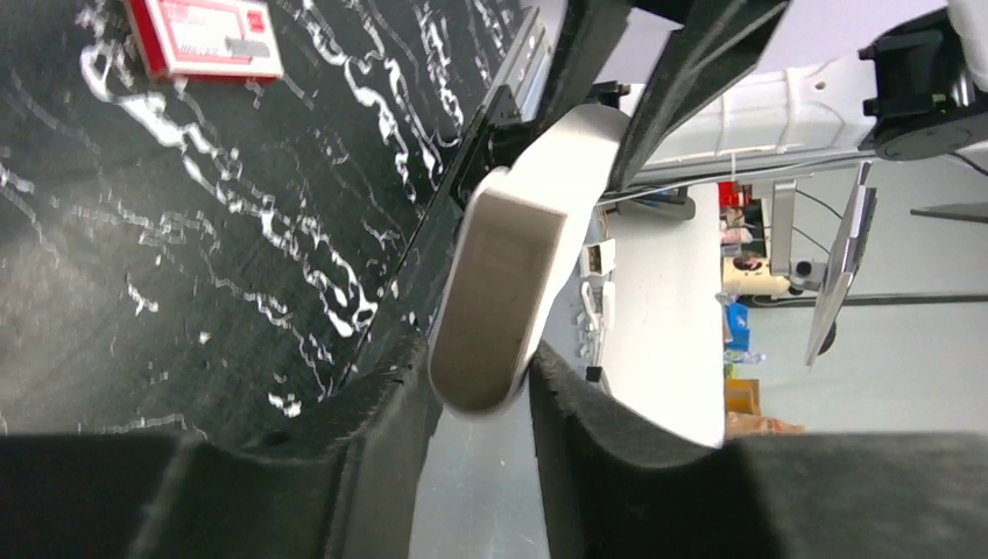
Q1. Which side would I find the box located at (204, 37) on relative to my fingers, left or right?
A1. left

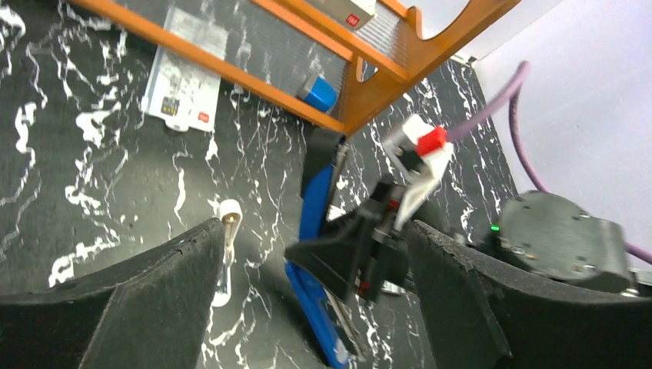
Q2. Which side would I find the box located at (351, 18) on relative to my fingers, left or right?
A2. right

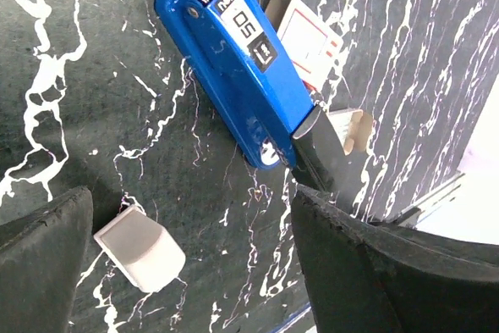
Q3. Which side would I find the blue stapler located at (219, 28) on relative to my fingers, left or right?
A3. right

